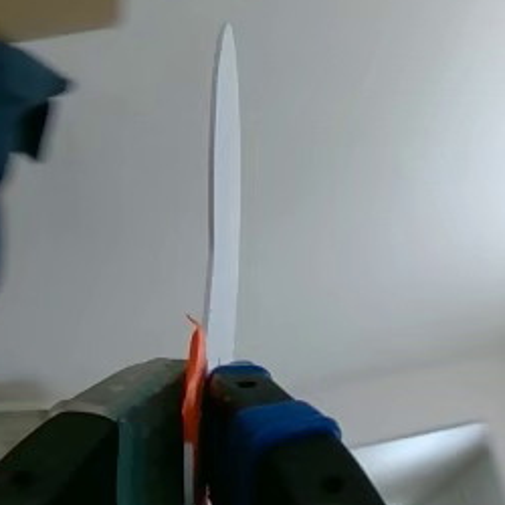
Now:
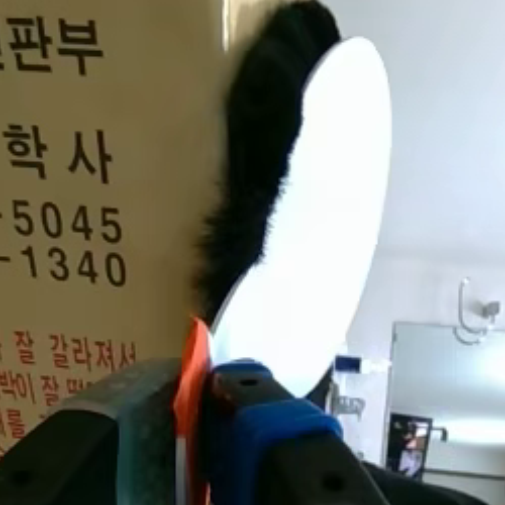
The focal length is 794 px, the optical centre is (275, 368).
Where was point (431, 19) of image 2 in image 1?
[152, 220]
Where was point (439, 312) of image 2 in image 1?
hidden
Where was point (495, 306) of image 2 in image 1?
hidden
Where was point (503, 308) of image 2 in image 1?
hidden
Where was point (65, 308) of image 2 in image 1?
out of view
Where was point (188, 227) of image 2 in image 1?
out of view
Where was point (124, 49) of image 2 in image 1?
out of view
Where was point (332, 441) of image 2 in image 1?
on the gripper
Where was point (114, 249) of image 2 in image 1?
out of view
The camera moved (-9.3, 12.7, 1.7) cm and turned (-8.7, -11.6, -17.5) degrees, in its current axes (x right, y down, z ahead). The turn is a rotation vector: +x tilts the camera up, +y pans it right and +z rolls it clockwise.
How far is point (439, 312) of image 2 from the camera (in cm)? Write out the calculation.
Match in image 1: hidden, so can't triangulate
Estimated depth ≈ 258.9 cm
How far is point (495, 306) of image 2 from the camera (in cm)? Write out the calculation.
Match in image 1: hidden, so can't triangulate
Estimated depth ≈ 255.1 cm
